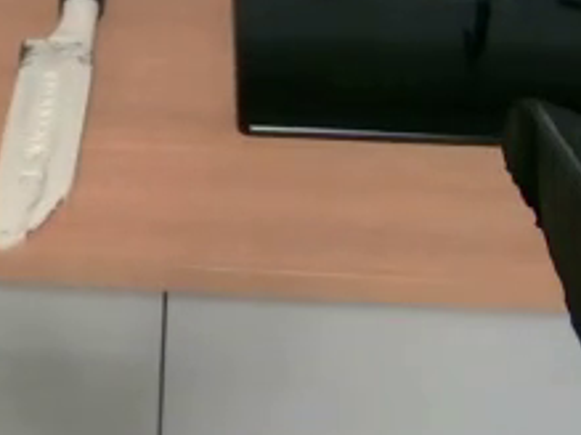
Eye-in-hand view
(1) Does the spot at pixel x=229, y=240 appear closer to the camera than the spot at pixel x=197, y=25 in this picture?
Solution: yes
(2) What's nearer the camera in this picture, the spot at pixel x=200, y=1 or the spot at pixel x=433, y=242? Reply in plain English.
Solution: The spot at pixel x=433, y=242 is in front.
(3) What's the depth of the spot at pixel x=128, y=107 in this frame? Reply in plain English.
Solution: About 46.8 centimeters.
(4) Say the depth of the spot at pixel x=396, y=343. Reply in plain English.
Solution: The camera is 47.6 centimeters from the spot at pixel x=396, y=343.
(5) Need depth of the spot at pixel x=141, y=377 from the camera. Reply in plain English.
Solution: About 50.1 centimeters.
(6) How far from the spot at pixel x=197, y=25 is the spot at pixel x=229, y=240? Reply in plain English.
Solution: They're about 16.6 centimeters apart.
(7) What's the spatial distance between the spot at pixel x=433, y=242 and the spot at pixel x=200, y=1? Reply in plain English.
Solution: My estimate is 21.6 centimeters.
